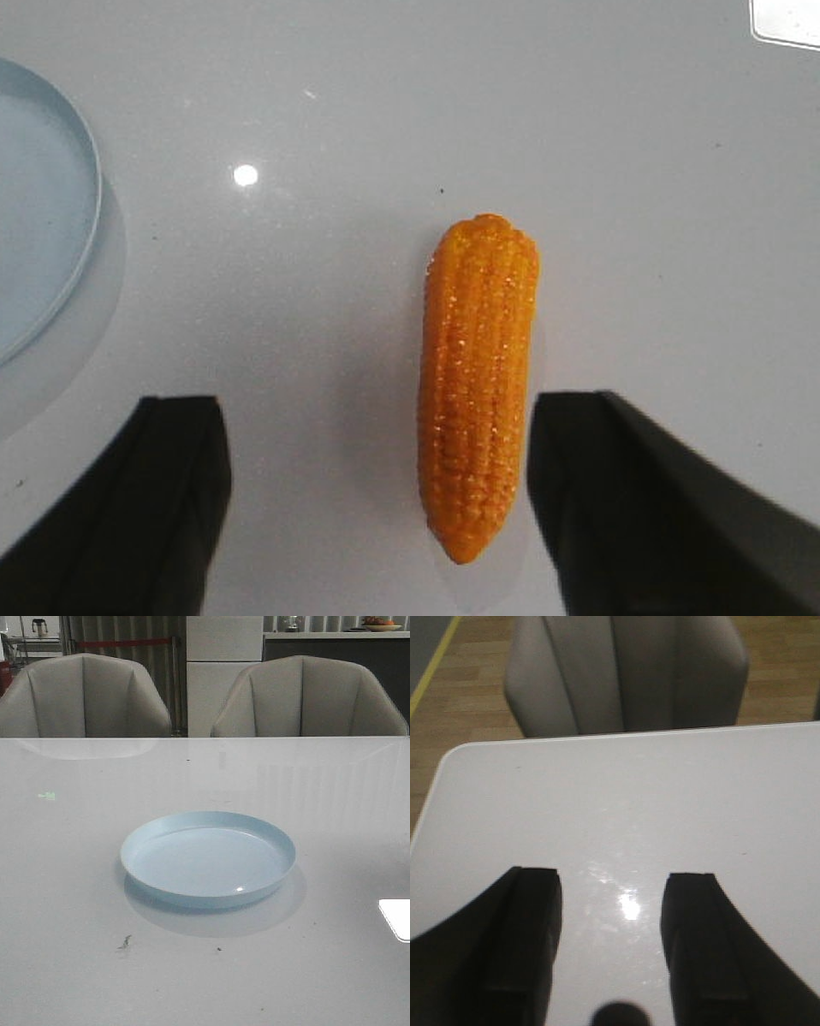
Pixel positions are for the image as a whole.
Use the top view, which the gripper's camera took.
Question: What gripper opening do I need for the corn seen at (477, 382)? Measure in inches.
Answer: 1.6 inches

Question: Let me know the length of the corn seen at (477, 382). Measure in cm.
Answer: 13.9 centimeters

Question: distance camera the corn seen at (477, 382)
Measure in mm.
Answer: 266 millimeters

